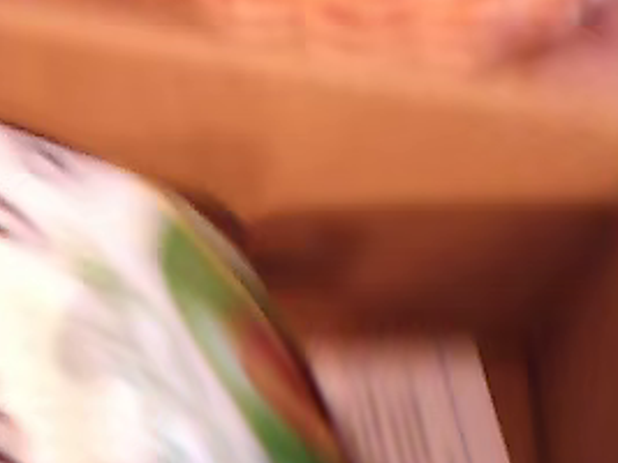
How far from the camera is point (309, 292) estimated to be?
0.215m

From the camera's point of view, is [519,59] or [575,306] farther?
[519,59]

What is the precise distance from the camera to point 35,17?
17.2 cm

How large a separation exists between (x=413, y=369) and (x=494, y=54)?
0.086 m

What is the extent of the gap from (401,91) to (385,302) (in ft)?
0.177

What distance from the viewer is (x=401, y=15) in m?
0.234

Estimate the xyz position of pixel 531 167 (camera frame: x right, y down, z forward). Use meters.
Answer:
(0.037, -0.010, 0.183)

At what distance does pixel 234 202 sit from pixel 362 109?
3.3 cm

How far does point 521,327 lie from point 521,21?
0.240 ft

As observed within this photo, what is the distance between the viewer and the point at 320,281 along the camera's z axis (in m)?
0.212

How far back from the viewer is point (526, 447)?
206mm

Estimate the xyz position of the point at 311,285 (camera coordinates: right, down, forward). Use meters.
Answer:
(0.000, 0.011, 0.213)

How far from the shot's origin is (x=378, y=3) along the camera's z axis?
230 mm

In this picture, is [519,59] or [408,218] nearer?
[408,218]

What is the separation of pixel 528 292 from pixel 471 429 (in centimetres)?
2.8

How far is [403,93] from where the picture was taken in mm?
175

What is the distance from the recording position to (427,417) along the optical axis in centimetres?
20.4

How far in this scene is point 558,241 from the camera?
7.72 inches

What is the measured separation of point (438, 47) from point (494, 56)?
2.1cm

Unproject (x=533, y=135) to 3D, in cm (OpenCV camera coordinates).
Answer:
(3.6, -1.5, 17.8)
